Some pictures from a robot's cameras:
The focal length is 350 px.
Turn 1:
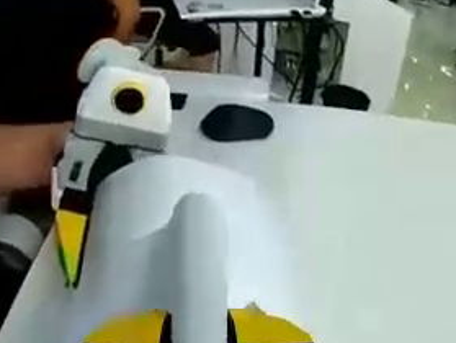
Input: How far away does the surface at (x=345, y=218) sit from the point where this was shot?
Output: 0.362m
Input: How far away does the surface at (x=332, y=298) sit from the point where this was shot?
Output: 0.282m
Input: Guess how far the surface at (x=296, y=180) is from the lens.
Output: 0.405m
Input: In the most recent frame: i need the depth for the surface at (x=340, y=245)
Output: 0.331m
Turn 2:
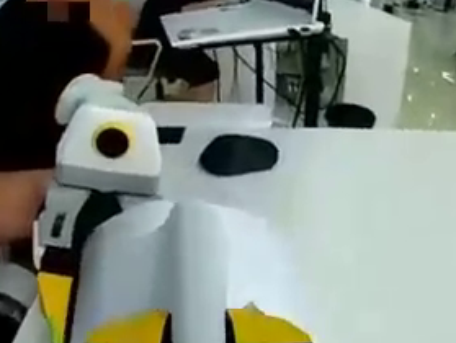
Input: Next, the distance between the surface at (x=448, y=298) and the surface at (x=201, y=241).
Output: 0.274m
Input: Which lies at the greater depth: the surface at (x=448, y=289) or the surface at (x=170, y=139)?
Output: the surface at (x=170, y=139)
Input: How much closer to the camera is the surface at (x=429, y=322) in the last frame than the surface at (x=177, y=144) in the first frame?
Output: 0.210m
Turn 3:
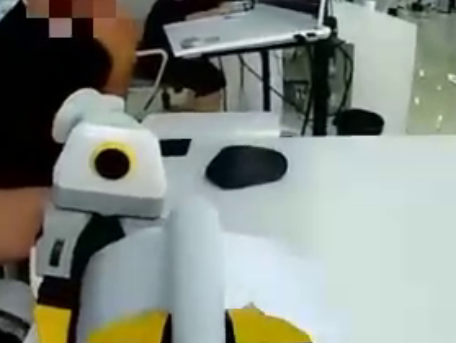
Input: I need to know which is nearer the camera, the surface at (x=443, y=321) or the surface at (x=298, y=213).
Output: the surface at (x=443, y=321)
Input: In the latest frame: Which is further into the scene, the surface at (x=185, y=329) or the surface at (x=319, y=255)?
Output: the surface at (x=319, y=255)
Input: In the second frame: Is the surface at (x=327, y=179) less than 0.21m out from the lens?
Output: no
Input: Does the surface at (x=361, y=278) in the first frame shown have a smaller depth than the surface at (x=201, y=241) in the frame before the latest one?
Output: no
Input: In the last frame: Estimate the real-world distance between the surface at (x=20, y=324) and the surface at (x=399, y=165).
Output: 0.548m
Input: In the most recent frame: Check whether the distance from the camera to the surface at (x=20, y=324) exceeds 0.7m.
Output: no
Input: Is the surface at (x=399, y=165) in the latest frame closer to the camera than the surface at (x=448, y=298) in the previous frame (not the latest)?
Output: no
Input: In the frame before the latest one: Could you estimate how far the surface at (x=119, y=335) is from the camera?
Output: 0.083m
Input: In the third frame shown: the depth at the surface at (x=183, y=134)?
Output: 0.537m
